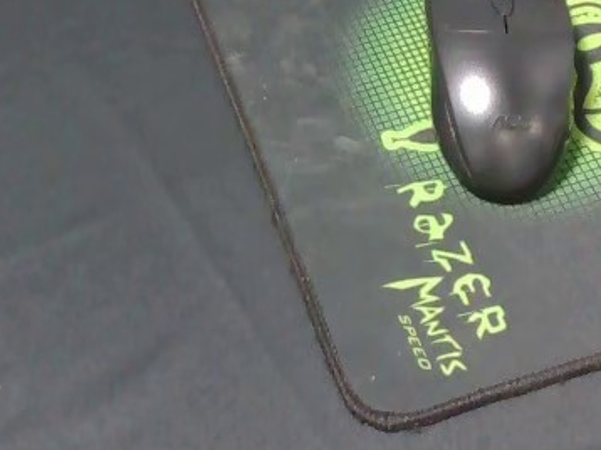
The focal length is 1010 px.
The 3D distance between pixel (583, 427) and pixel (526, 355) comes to 3 cm.
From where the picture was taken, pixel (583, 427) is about 36 cm away.
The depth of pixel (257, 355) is 38 cm.
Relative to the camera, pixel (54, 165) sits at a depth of 42 cm.
